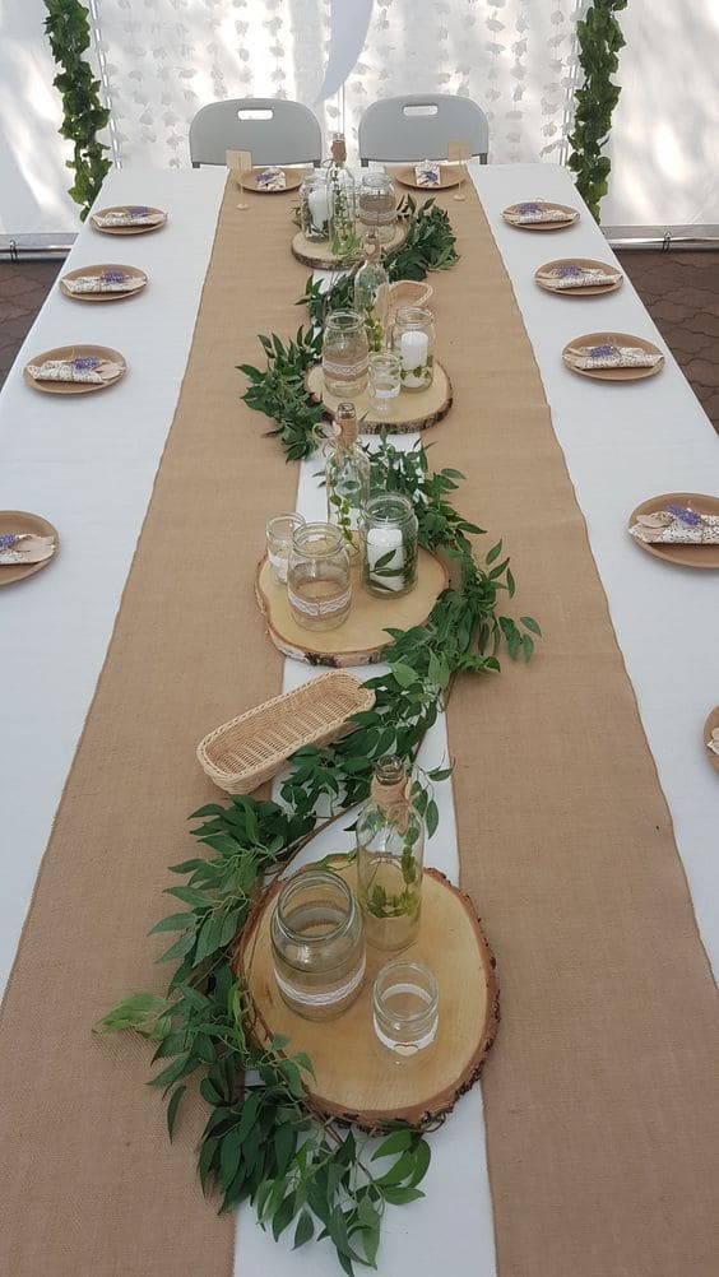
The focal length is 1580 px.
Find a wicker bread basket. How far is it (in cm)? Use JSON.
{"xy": [281, 730], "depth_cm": 223.1}
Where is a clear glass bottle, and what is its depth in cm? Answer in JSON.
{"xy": [392, 858], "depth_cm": 193.3}
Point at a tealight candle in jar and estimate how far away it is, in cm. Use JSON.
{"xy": [389, 544], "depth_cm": 243.0}
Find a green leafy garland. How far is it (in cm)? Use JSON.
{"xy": [260, 848], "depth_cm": 201.1}
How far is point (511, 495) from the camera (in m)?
2.795
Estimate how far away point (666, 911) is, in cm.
202.8
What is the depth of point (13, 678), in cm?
239.5
